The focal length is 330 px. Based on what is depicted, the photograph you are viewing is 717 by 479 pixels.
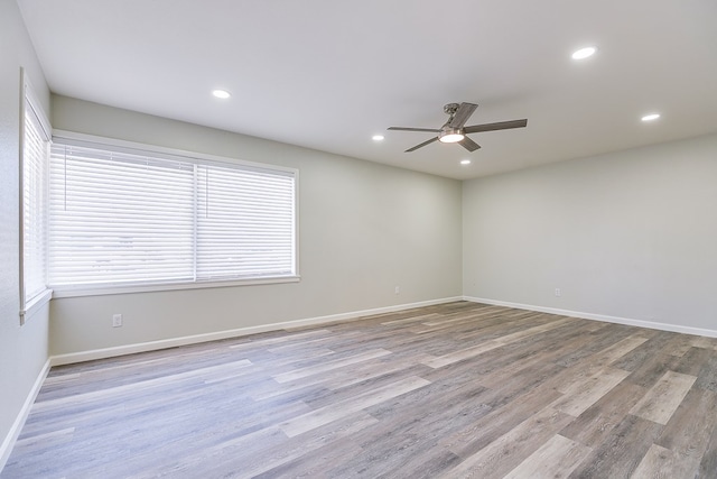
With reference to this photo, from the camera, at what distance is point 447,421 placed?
7.34 feet

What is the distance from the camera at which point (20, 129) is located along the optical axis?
7.23 ft

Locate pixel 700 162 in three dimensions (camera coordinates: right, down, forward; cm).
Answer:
(455, -103, 437)

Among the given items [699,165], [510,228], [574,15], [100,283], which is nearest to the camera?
[574,15]

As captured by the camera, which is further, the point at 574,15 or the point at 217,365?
the point at 217,365

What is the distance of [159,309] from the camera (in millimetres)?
3736

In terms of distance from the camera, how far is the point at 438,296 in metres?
6.73

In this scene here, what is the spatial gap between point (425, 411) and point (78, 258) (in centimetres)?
359

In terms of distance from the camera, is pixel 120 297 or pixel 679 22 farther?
pixel 120 297

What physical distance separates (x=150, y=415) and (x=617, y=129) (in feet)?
18.6

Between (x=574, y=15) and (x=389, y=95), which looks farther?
(x=389, y=95)

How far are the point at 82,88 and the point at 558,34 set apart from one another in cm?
406

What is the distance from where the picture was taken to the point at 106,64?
2691 mm

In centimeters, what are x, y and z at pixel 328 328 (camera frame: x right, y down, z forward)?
(-42, 127, 470)

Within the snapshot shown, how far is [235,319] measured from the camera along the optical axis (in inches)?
168

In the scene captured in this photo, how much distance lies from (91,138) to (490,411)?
4450 millimetres

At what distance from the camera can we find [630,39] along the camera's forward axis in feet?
7.56

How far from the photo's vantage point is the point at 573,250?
5.56 m

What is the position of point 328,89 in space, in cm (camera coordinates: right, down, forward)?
(-28, -141, 308)

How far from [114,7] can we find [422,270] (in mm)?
5587

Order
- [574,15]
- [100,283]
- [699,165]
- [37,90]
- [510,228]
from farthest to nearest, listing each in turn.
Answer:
[510,228]
[699,165]
[100,283]
[37,90]
[574,15]

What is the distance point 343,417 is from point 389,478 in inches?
25.1

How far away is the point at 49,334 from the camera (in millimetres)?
3178
